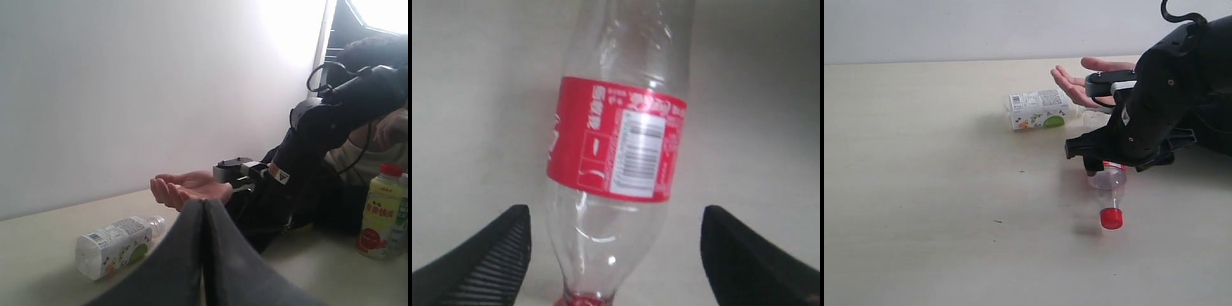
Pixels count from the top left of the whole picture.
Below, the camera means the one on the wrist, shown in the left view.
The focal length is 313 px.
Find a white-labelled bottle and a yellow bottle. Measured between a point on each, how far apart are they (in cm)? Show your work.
White-labelled bottle: at (117, 246), depth ≈ 50.0 cm
Yellow bottle: at (381, 210), depth ≈ 62.2 cm
Difference across the image ≈ 48.6 cm
Depth difference = 62.2 - 50.0 = 12.2 cm
Distance = sqrt(difference across the image^2 + depth difference^2) = sqrt(48.6^2 + 12.2^2) = 50.1 cm
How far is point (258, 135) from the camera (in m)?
1.225
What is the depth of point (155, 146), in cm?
86.7
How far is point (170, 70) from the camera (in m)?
0.828
